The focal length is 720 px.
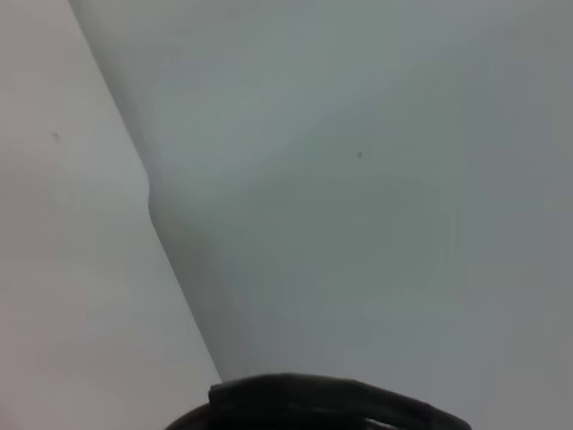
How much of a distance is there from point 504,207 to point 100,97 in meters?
0.348

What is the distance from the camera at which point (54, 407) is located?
359mm

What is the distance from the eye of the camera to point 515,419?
0.432 meters

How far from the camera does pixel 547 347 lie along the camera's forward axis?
432 mm

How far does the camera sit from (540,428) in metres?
0.425

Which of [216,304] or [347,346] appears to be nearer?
[347,346]

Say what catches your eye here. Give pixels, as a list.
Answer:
- handle (340, 415)

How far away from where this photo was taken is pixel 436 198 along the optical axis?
483 mm

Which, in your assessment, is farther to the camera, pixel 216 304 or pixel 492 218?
pixel 216 304

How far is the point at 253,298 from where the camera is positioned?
1.738 ft

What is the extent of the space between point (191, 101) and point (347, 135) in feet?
0.477

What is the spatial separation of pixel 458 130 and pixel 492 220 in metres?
0.068

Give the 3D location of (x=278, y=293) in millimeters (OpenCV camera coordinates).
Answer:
(-6, 57, 522)

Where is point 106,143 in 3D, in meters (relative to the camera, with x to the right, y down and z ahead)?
(-0.140, -0.056, 0.573)

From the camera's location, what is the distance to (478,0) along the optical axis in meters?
0.500

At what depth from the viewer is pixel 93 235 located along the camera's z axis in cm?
47.7

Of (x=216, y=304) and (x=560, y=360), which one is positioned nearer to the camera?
(x=560, y=360)

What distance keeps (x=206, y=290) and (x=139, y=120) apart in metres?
0.163
